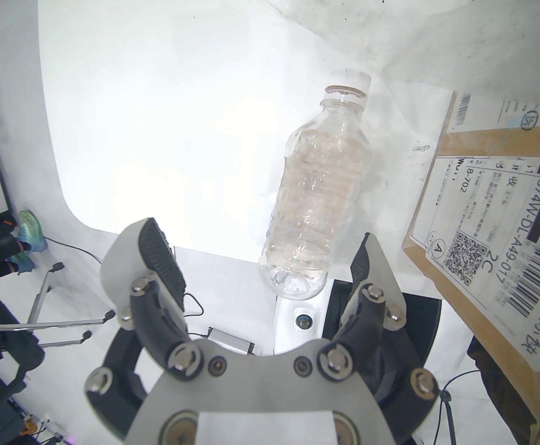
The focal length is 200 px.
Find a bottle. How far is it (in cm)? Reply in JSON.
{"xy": [329, 153], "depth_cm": 13.8}
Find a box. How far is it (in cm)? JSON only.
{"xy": [473, 237], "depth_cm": 11.5}
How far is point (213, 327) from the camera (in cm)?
118.3
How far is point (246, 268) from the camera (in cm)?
100.6
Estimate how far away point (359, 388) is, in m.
0.053
